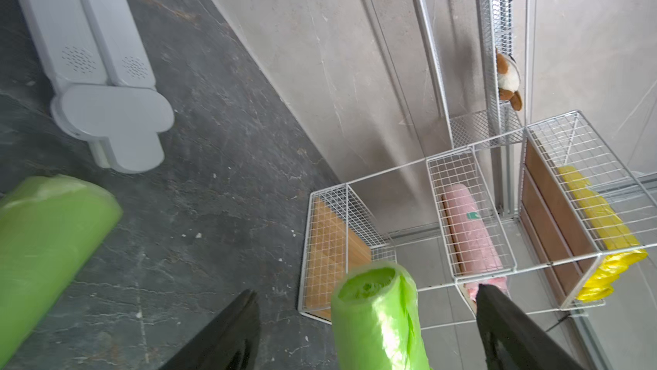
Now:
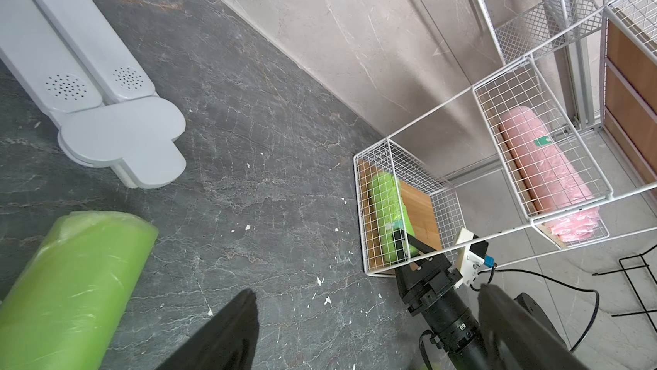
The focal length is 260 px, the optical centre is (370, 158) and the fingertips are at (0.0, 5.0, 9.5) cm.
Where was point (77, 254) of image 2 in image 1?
[48, 216]
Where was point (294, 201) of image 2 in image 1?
[248, 221]
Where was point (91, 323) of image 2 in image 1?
[37, 287]
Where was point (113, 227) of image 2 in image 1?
[89, 198]
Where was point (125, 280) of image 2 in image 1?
[81, 254]
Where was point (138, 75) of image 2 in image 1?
[144, 68]
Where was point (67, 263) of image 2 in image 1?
[34, 222]
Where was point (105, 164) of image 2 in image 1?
[86, 138]
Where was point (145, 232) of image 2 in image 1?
[112, 212]
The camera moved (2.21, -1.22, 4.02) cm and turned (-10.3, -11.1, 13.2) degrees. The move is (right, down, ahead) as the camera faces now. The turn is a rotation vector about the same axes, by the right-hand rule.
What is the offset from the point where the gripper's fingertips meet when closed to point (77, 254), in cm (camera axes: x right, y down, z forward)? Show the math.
In image 1: (48, 216)
Lens distortion: small
Corrected for the turn = (48, 216) rotated by (10.3, 11.1, -13.2) degrees = (172, 214)
Parallax in x = 172 - 77 = 95 px
Pixels from centre = 172 - 370 = -198 px
Depth = (focal length * move right - pixels from centre * move ahead) / parallax = (260 * 2.21 - (-198) * 4.02) / 95 = (574.6 - (-795.96)) / 95 = 1370.56 / 95 = 14.4 cm
Right of the camera: about -16.3 cm
Down from the camera: about 5.0 cm
From the fingertips = (right, down, depth) - fingertips = (-16.3, 5.0, 14.4) - (0.0, 5.0, 9.5) = (-16.3, 0.0, 4.9) cm
Between the fingers? no
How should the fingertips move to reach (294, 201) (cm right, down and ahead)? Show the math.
In image 1: (248, 221)
Lens distortion: small, but non-square pixels can throw off triangulation
Estimated depth: about 34.3 cm
Right of the camera: about -9.9 cm
Down from the camera: about 5.3 cm
From the fingertips = (right, down, depth) - fingertips = (-9.9, 5.3, 34.3) - (0.0, 5.0, 9.5) = (-9.9, 0.3, 24.8) cm
Between the fingers? no
